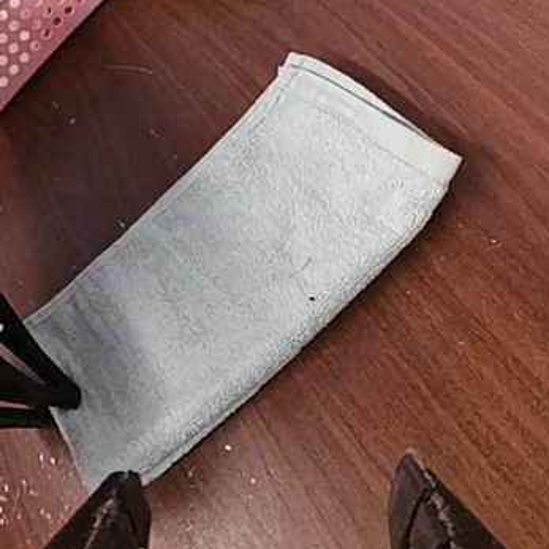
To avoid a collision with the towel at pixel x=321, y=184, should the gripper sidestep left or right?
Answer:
Left
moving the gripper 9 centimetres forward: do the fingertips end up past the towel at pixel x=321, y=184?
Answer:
No
